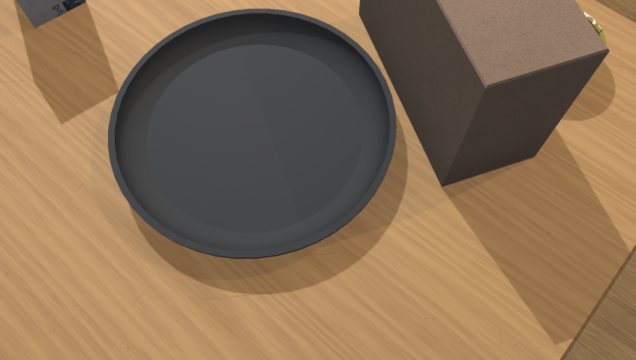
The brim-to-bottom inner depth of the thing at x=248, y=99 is 0.012 m.
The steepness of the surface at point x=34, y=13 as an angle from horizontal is 90 deg.
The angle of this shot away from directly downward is 25 deg.
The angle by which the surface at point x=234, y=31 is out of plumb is 57 deg.
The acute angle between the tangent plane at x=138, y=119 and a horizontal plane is 25 deg.
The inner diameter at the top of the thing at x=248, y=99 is 0.143 m.
